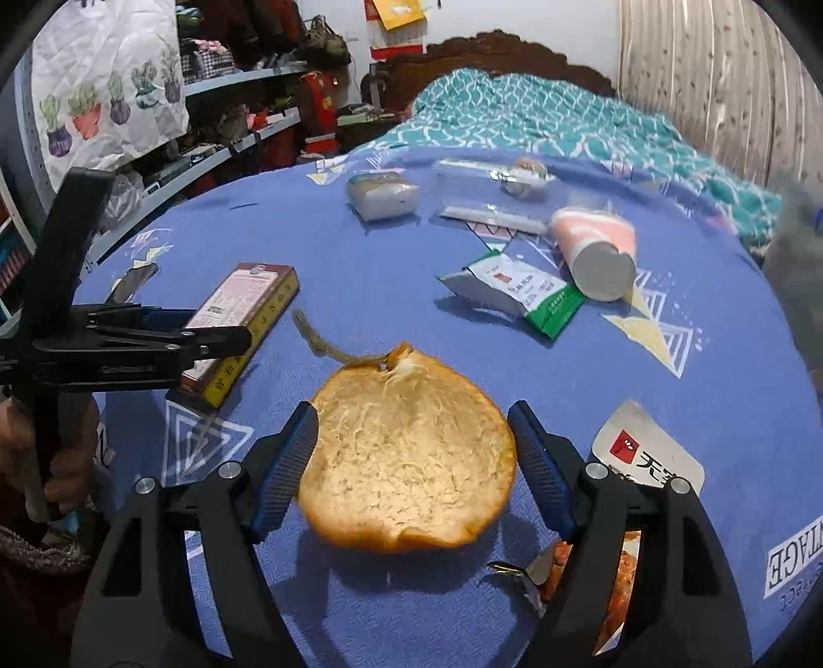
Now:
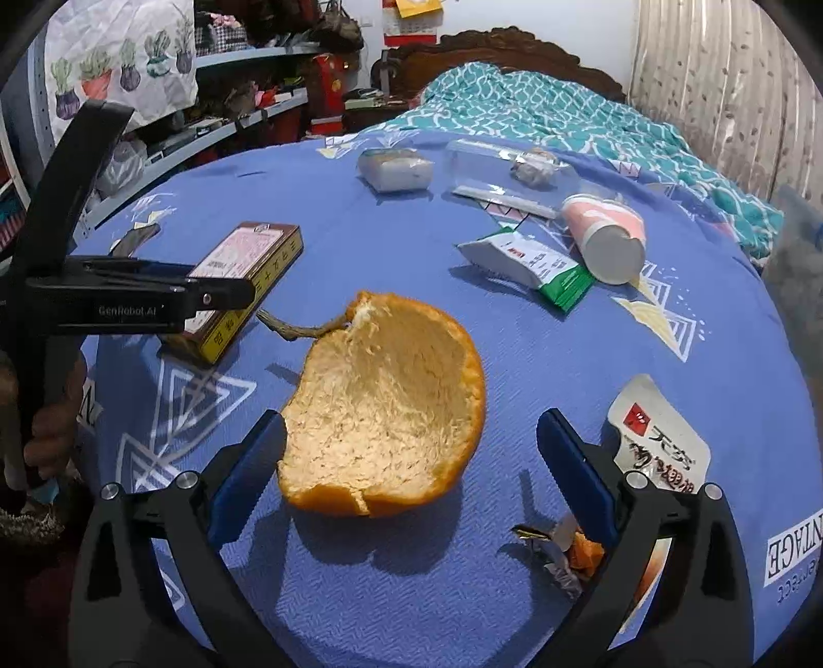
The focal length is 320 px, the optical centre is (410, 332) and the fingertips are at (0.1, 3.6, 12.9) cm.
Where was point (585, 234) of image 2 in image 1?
[572, 252]
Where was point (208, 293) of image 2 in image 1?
[204, 344]
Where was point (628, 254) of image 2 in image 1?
[618, 269]
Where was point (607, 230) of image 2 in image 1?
[594, 247]
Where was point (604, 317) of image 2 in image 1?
[594, 339]
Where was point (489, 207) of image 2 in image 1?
[477, 228]
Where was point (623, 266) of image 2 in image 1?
[613, 282]
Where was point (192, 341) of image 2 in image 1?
[194, 388]
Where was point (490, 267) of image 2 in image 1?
[475, 298]
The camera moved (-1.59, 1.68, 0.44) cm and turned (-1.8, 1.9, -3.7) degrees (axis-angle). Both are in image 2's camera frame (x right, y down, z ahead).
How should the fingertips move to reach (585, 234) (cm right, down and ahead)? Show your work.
Match in image 1: (572, 252)
Lens distortion: too large to triangulate
Estimated depth ~ 21.1 cm
Right of the camera ~ 13.4 cm
Down from the camera ~ -7.5 cm
Offset = (right, down, depth) - fingertips = (13.4, -7.5, 21.1) - (0.1, 3.6, 12.9) = (13.3, -11.1, 8.2) cm
Is that point where the fingertips would close? no
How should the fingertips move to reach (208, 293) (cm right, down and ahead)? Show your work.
Match in image 1: (204, 344)
Lens distortion: too large to triangulate
Estimated depth ~ 14.2 cm
Right of the camera ~ -10.6 cm
Down from the camera ~ -2.1 cm
Offset = (right, down, depth) - fingertips = (-10.6, -2.1, 14.2) - (0.1, 3.6, 12.9) = (-10.7, -5.7, 1.3) cm
Is that point where the fingertips would close? no
